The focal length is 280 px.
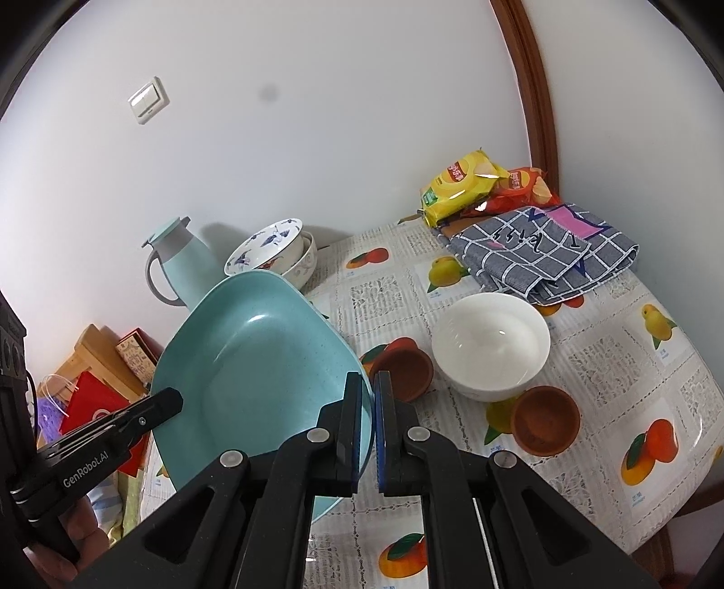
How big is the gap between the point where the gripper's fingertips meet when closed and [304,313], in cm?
5.4

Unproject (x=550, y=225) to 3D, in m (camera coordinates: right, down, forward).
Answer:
(0.290, -0.132, 0.359)

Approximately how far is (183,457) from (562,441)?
0.984ft

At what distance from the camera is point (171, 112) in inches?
14.57

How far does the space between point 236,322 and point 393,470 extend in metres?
0.143

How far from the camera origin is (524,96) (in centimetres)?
43.0

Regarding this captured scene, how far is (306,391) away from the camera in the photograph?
0.470 feet

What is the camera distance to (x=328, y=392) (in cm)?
13.8

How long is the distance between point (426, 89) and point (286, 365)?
592 mm

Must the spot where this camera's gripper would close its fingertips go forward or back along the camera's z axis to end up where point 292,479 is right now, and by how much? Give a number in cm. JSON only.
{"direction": "back", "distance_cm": 7.2}

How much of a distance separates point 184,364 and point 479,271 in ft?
1.185

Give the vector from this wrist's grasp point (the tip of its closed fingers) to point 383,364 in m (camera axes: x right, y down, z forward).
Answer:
(0.017, 0.028, 0.189)

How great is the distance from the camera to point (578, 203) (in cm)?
49.5

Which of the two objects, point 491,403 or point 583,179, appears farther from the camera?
point 583,179

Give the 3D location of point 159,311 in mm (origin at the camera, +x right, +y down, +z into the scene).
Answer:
(-626, 5, 669)

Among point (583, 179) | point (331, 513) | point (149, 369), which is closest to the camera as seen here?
point (331, 513)

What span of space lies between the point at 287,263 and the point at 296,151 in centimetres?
24.5

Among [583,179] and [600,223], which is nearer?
[600,223]

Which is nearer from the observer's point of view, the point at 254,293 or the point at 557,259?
the point at 254,293

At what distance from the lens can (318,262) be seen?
0.581m

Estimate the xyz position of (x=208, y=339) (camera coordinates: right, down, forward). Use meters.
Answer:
(-0.108, 0.020, 0.167)

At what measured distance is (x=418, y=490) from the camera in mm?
64

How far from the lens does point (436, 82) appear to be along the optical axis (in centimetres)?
42.9

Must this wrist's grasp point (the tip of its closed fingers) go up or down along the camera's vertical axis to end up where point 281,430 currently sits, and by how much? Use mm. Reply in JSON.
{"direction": "down", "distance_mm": 31}

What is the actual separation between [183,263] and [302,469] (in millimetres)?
549

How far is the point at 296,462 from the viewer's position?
64 mm

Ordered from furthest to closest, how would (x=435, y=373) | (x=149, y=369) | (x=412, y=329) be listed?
(x=149, y=369)
(x=412, y=329)
(x=435, y=373)
